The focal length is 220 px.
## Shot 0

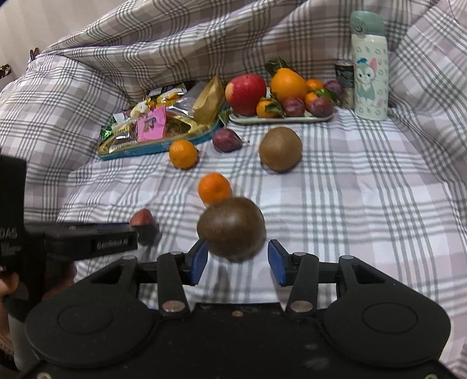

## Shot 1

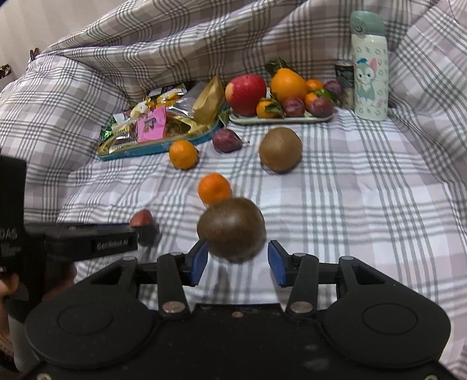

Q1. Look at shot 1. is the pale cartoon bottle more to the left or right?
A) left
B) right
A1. B

